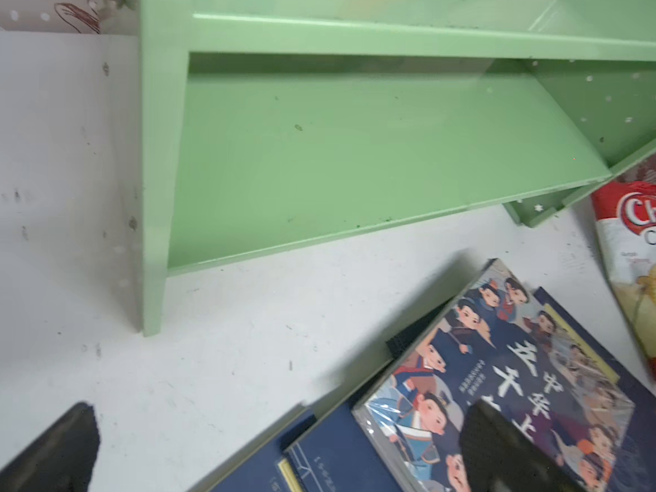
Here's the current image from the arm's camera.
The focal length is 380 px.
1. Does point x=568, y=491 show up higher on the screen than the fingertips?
no
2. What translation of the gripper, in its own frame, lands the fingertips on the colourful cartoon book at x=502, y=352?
right: 21.2 cm, then down: 18.8 cm, then forward: 19.4 cm
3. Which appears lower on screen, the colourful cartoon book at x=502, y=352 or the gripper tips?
the gripper tips
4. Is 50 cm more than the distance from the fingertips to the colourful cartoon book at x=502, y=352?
yes
